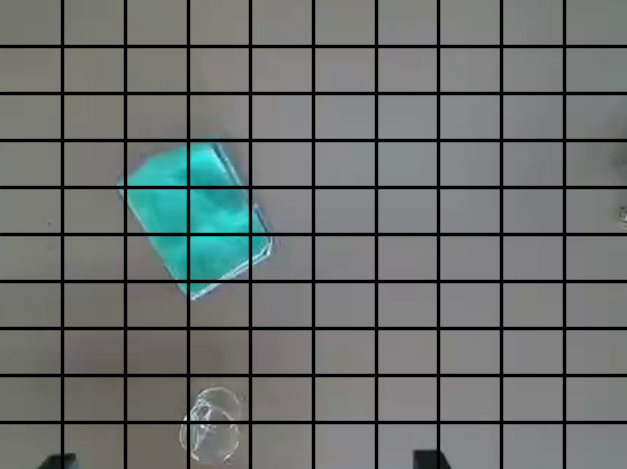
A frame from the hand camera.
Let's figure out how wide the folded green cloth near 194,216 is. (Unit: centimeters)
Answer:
11.6cm
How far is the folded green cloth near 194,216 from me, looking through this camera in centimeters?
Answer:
59.5cm
